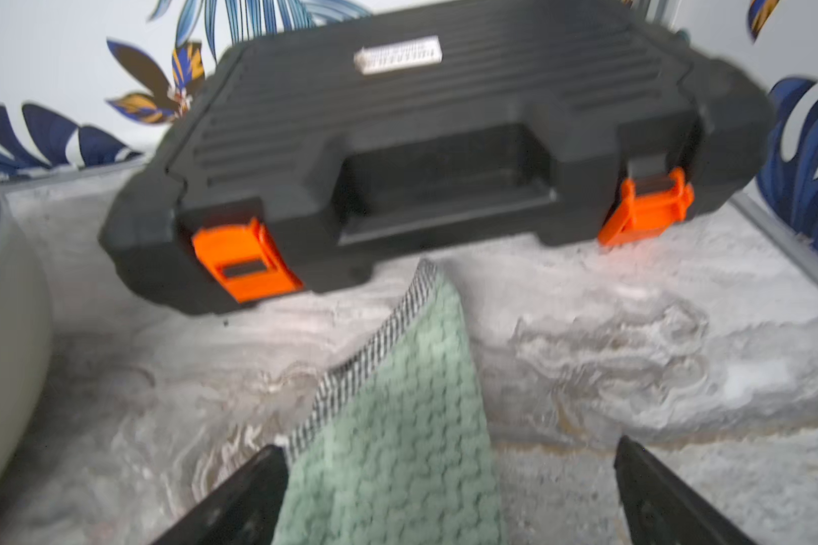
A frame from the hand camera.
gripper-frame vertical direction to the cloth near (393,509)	Down.
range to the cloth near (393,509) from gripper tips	61 mm.
